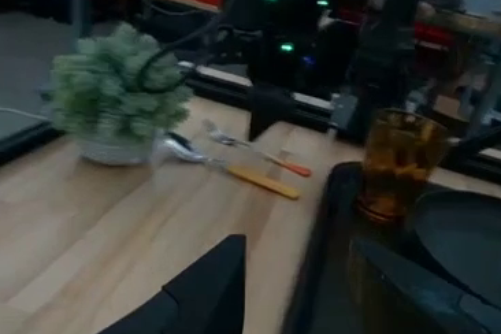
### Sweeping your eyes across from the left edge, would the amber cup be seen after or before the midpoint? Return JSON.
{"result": "after"}

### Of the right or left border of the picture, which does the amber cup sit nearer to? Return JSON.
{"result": "right"}

